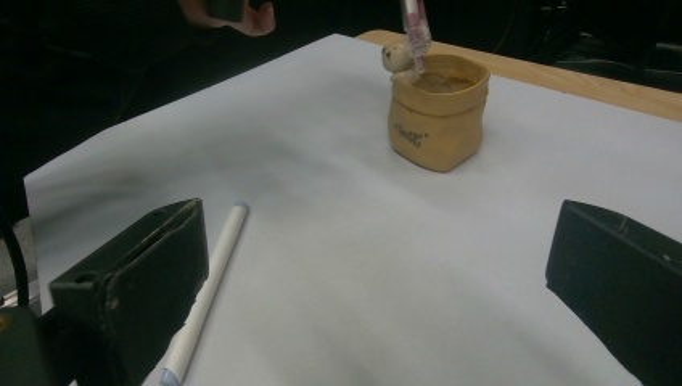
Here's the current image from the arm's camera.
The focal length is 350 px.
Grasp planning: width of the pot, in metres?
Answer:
about 0.07 m
